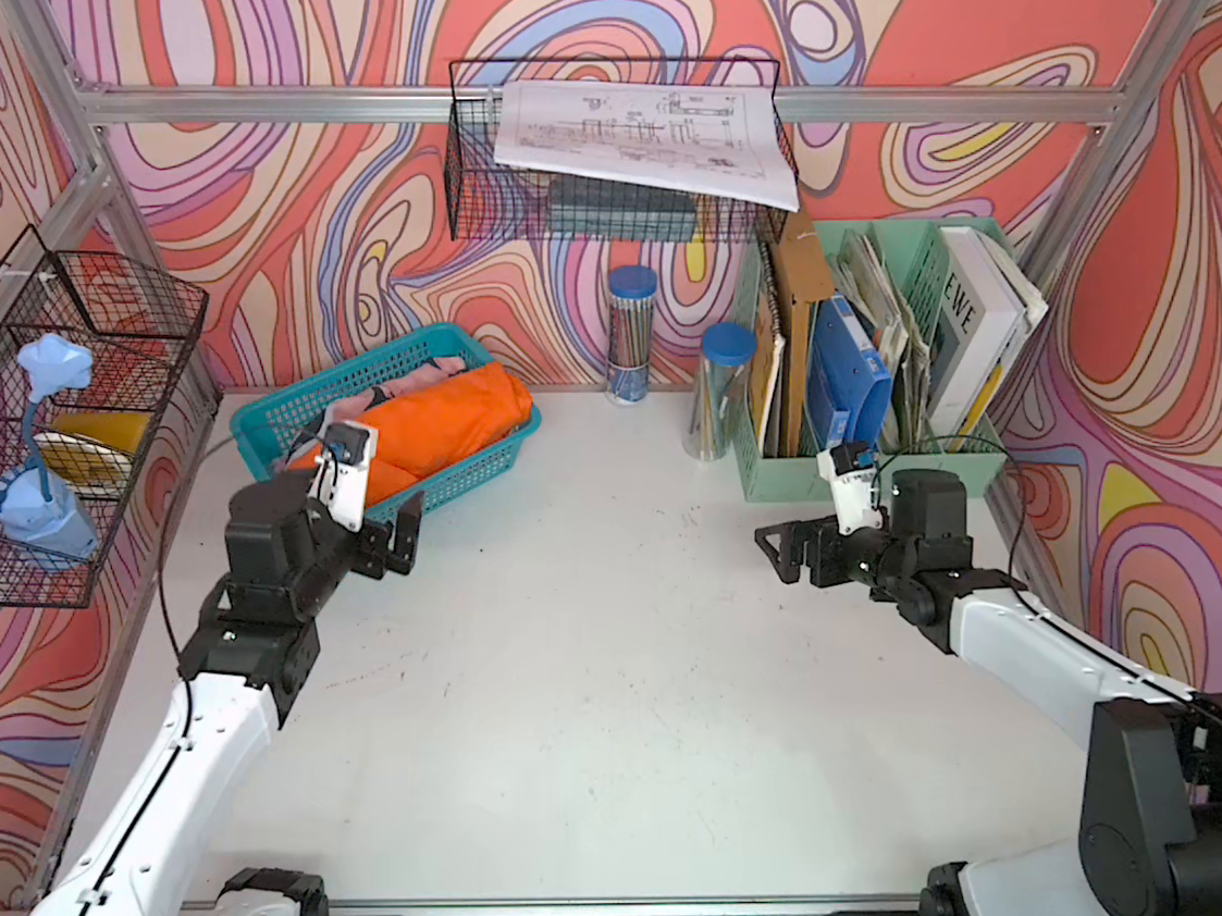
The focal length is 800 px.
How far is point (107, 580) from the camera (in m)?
0.996
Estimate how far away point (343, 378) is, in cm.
111.8
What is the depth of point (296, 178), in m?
1.000
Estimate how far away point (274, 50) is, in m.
0.885
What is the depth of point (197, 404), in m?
1.235
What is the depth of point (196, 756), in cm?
49.6
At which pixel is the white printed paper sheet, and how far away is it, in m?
(699, 140), 0.846 m
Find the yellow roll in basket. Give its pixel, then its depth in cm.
(87, 452), 71.6 cm
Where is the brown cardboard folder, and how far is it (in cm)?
(801, 259), 90.3 cm
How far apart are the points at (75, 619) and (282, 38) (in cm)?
69.9
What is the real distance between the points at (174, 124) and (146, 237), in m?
0.163
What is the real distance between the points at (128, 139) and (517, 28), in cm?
48.1
